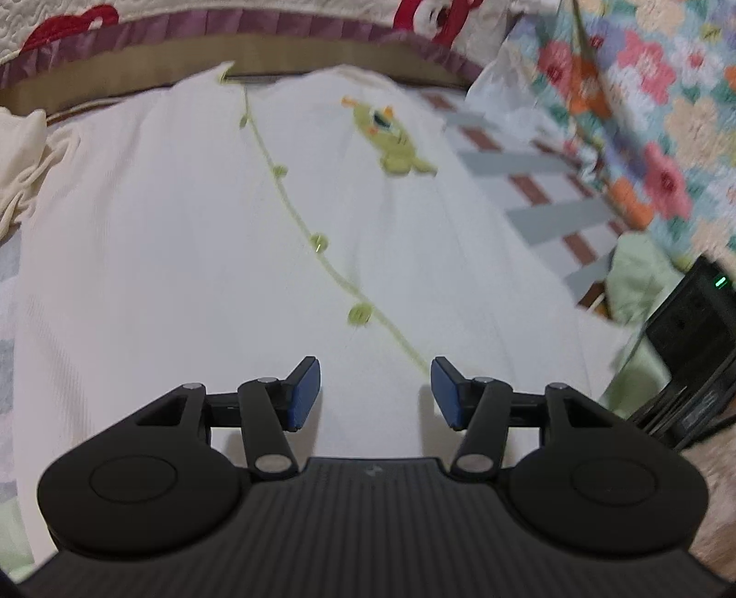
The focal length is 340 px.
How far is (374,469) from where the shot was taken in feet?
0.21

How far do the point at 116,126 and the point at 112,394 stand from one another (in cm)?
34.2

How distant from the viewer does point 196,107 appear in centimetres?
35.3

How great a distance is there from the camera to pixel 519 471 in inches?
2.31

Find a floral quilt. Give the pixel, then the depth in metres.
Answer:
(644, 115), 0.487 metres

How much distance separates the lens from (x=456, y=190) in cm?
37.4

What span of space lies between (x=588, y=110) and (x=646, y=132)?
0.16 m

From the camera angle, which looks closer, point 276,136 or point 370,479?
point 370,479

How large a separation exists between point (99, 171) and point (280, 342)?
0.942ft

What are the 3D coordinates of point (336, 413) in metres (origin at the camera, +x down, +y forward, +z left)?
(0.079, 0.206, 0.023)

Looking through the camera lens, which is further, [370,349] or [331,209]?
[331,209]

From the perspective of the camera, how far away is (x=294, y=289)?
0.820ft

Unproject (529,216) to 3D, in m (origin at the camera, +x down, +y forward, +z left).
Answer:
(-0.097, 0.439, -0.216)

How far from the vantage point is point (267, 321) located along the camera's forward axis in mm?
230

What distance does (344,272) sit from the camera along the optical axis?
10.53 inches

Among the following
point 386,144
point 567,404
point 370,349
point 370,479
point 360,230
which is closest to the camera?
point 370,479

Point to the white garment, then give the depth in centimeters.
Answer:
[207, 257], 24.7 centimeters

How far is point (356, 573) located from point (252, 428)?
0.05 meters

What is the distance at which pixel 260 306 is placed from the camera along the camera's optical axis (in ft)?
0.77
